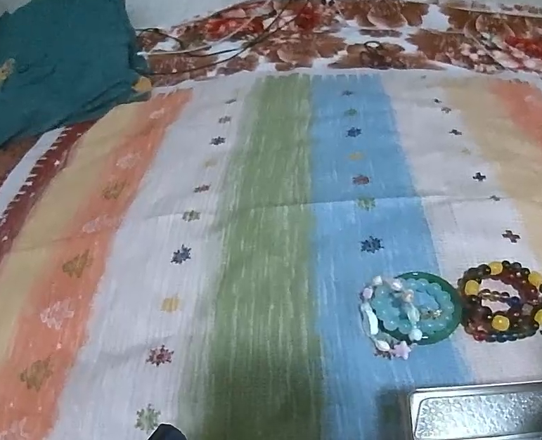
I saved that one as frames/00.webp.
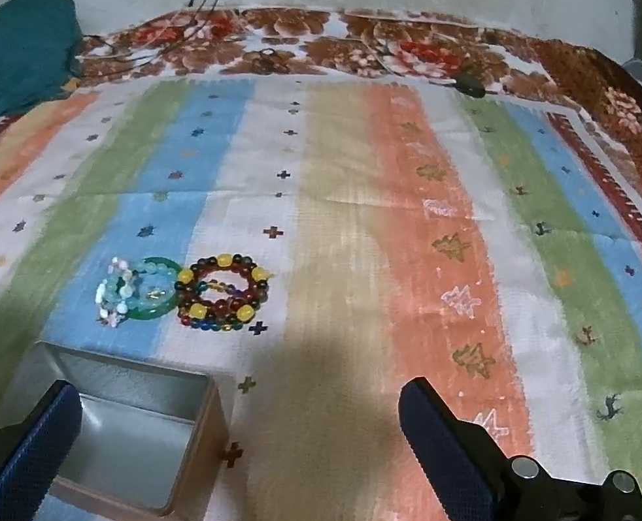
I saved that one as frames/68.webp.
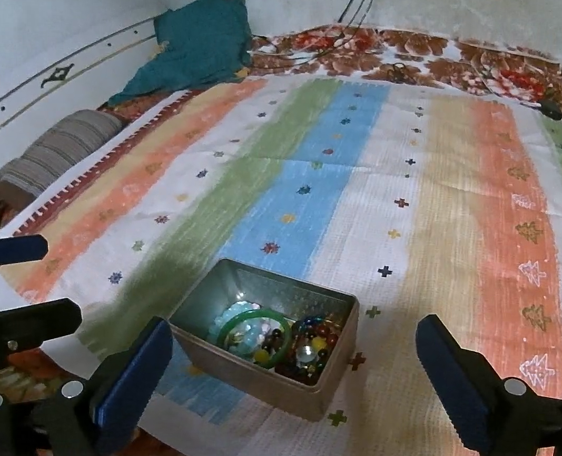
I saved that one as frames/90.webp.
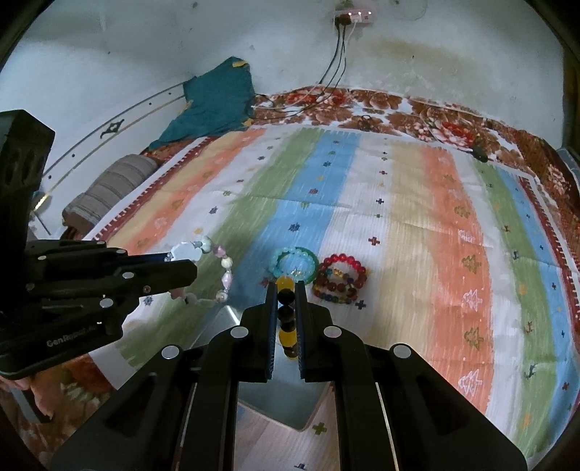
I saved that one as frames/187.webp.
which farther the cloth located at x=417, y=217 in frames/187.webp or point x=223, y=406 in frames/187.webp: the cloth located at x=417, y=217 in frames/187.webp
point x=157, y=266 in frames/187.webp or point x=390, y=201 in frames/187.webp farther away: point x=390, y=201 in frames/187.webp
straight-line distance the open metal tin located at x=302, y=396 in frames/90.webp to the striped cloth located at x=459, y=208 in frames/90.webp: 0.33m
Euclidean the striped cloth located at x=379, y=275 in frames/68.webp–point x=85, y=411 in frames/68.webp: 0.28m
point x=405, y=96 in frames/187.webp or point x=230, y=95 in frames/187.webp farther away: point x=230, y=95 in frames/187.webp
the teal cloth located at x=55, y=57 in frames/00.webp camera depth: 0.83m
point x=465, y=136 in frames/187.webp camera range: 0.56m
